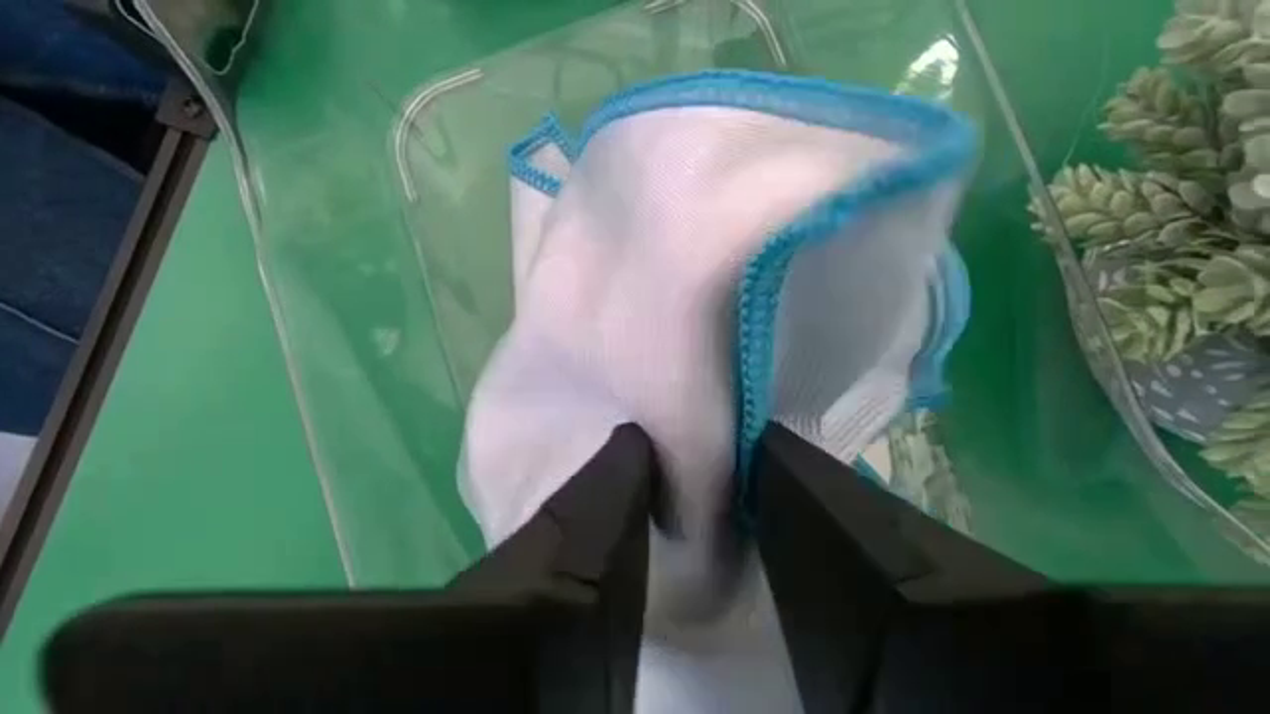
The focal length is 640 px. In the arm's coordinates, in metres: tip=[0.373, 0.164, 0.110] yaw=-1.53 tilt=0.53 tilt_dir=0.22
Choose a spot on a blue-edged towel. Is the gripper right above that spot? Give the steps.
Blue-edged towel: at (693, 298)
Spot straight below the gripper: (697, 468)
Error right in the image ≈ 0.000 m
Error up in the image ≈ 0.026 m
Image right, in the arm's axes = (cos(yaw), sin(yaw)) = (cos(-1.53), sin(-1.53)) = (0.041, -0.999)
Image up, in the arm's axes = (-sin(yaw), cos(yaw)) = (0.999, 0.041)
Move = error right × image right + error up × image up = 0.000 × (0.041, -0.999) + 0.026 × (0.999, 0.041) = (0.026, 0.001) m
Goal = tip + move = (0.373, 0.164) + (0.026, 0.001) = (0.399, 0.165) m
Distance to move = √(0.026² + 0.001²) = 0.026 m
Lined up (within 0.02 m)? 0.026 ≥ 0.02, so no
